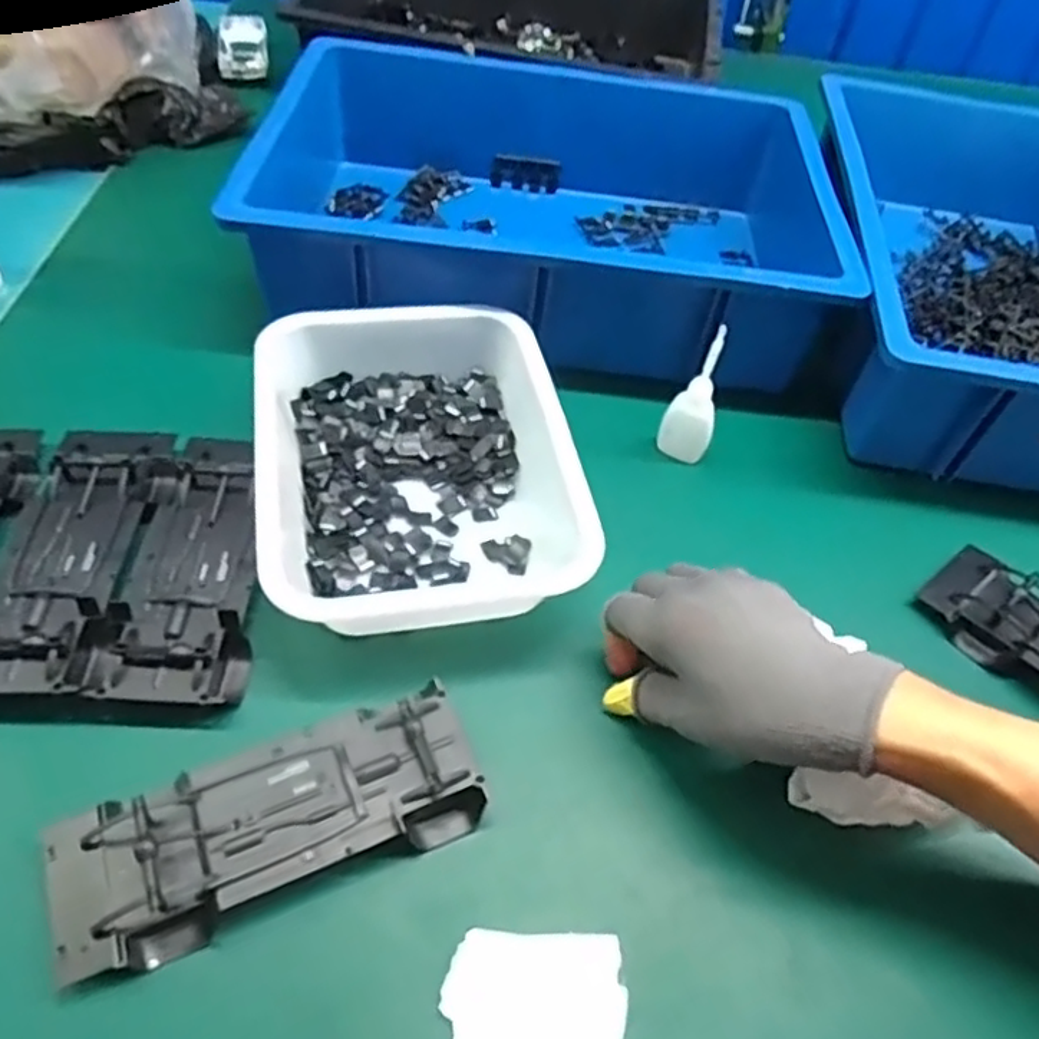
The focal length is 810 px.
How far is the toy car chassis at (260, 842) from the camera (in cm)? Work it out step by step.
Opposite edges: (47, 916), (473, 757)
Real size ≈ 21.5 cm
Size in pixels = √((473 - 47)² + (916 - 757)²) = 455 px
Depth = focal length × real size / size in pixels = 810 × 21.5 / 455 = 38.3 cm
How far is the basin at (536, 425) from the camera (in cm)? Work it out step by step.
Opposite edges: (254, 518), (601, 521)
Real size ≈ 22.3 cm
Size in pixels = √((601 - 254)² + (521 - 518)²) = 347 px
Depth = focal length × real size / size in pixels = 810 × 22.3 / 347 = 52.1 cm
